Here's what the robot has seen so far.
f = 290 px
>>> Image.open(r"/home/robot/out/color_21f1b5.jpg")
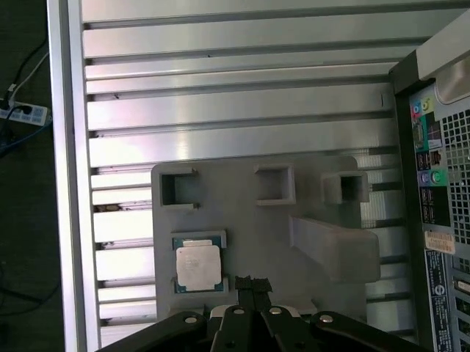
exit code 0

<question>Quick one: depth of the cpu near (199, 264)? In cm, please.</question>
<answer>About 28.5 cm.</answer>
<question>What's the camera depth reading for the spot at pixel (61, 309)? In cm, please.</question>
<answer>About 110.7 cm.</answer>
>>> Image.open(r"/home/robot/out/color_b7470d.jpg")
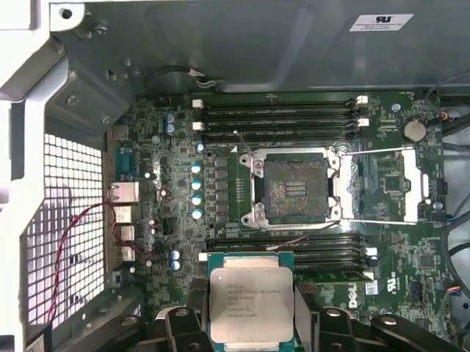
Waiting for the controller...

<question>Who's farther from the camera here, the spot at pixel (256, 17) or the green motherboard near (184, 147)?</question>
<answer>The green motherboard near (184, 147).</answer>
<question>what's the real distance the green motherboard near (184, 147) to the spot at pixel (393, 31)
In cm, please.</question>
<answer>About 18.4 cm.</answer>
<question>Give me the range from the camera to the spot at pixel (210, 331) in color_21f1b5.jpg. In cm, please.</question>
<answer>About 10.9 cm.</answer>
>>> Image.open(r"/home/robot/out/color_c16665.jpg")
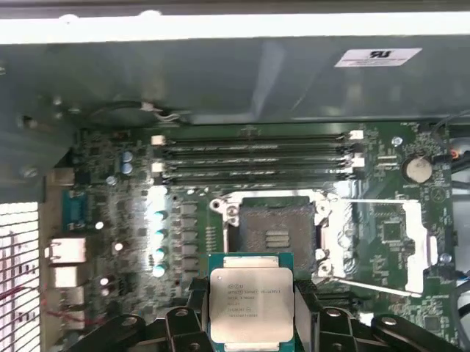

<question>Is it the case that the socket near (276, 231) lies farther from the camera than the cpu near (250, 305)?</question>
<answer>Yep.</answer>
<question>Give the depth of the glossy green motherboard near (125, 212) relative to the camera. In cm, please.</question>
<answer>About 22.9 cm.</answer>
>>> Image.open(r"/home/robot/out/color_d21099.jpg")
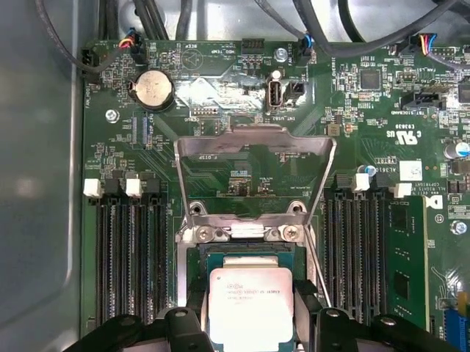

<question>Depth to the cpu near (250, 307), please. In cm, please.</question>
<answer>About 14.2 cm.</answer>
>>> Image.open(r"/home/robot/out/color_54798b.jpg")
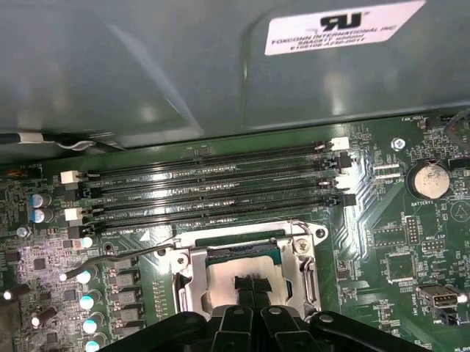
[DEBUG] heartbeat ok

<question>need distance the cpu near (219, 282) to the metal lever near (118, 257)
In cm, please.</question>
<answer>About 6.1 cm.</answer>
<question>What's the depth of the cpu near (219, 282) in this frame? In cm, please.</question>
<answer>About 16.6 cm.</answer>
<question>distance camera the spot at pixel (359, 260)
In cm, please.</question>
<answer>About 17.2 cm.</answer>
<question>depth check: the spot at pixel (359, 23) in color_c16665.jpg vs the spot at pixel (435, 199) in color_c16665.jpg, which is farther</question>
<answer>The spot at pixel (435, 199) in color_c16665.jpg.</answer>
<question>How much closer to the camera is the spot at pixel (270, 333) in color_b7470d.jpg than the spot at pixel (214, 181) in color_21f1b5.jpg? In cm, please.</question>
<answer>16.1 cm.</answer>
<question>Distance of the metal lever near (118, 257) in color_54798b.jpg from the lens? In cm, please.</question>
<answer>About 16.9 cm.</answer>
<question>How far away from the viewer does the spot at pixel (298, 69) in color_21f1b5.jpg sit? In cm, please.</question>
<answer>About 31.8 cm.</answer>
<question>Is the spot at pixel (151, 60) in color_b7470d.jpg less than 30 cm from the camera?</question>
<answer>Yep.</answer>
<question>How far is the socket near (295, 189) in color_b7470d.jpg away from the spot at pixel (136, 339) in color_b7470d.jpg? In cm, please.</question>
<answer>About 20.0 cm.</answer>
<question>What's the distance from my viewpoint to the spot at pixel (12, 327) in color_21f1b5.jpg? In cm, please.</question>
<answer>About 110.6 cm.</answer>
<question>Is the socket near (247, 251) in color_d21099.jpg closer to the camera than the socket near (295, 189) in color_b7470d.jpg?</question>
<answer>Yep.</answer>
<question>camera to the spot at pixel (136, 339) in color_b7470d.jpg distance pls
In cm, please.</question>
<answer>About 9.7 cm.</answer>
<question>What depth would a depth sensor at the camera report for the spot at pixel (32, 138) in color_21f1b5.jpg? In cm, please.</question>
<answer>About 112.1 cm.</answer>
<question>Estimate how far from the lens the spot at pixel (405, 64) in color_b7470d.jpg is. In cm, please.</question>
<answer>About 22.5 cm.</answer>
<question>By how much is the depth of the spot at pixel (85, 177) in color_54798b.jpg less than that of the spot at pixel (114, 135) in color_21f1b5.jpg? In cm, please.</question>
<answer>14.8 cm.</answer>
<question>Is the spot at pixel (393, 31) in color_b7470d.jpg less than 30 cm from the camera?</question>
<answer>Yep.</answer>
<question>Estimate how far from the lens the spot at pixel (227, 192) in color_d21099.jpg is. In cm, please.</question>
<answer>About 16.2 cm.</answer>
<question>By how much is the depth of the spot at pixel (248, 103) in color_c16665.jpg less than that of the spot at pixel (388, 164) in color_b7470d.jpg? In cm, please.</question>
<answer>8.9 cm.</answer>
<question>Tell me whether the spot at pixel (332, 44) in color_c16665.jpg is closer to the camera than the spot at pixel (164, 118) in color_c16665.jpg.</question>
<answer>Yep.</answer>
